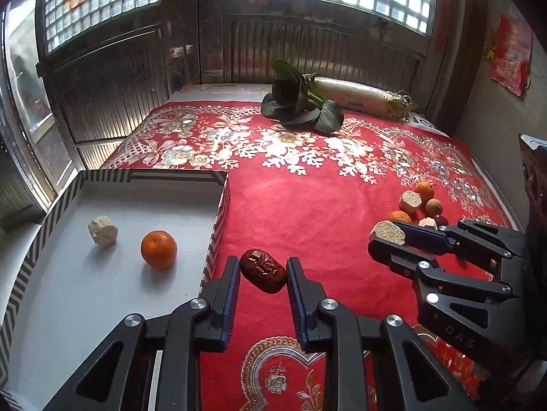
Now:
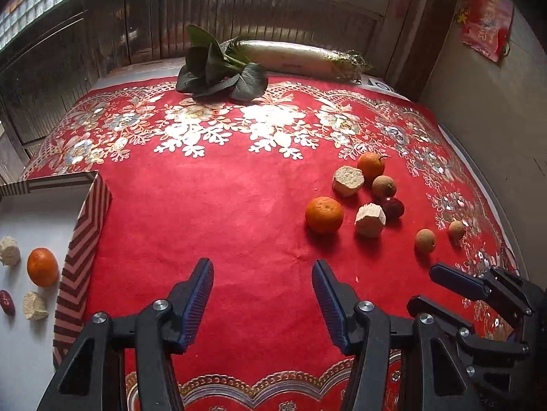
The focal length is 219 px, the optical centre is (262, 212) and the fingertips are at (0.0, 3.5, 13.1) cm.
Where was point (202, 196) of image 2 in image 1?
[312, 206]
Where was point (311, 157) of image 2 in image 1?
[382, 183]
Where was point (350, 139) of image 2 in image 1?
[407, 170]
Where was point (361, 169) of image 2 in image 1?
[419, 194]
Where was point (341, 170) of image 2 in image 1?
[406, 194]
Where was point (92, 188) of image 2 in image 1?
[226, 185]
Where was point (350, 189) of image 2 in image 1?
[412, 207]
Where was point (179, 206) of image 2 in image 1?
[294, 211]
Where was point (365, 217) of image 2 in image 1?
[425, 226]
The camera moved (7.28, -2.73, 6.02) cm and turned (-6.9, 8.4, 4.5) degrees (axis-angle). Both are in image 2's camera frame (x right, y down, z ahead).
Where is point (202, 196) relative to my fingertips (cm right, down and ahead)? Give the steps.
Same point in image 1: (312, 206)
Lens distortion: small
With the camera's turn undone = (312, 206) rotated by (6.9, -8.4, -4.5) degrees = (278, 177)
Shift in x = 278 - 202 = 76 px
Pixels from centre = 278 - 262 = 16 px
Depth = (focal length * move right - pixels from centre * move ahead) / shift = (219 * 7.28 - 16 * 6.02) / 76 = (1594.32 - 96.32) / 76 = 1498 / 76 = 19.7 cm
Right of the camera = (x - centre x) * depth / focal length = (202 - 262) * 19.7 / 219 = -5.4 cm
Down from the camera = (y - centre y) * depth / focal length = (196 - 212) * 19.7 / 219 = -1.4 cm
Offset = (right, down, depth) - fingertips = (-5.4, -1.4, 19.7) - (0.0, 3.5, 13.1) = (-5.4, -4.9, 6.6) cm
Is that point where the fingertips would close? no
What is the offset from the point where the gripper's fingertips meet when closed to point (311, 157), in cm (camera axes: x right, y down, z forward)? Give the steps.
Same point in image 1: (382, 183)
Lens distortion: too large to triangulate
Depth ~ 23.6 cm
Right of the camera ~ 5.6 cm
Down from the camera ~ -6.1 cm
Offset = (right, down, depth) - fingertips = (5.6, -6.1, 23.6) - (0.0, 3.5, 13.1) = (5.6, -9.6, 10.5) cm
Is that point where the fingertips would close? no
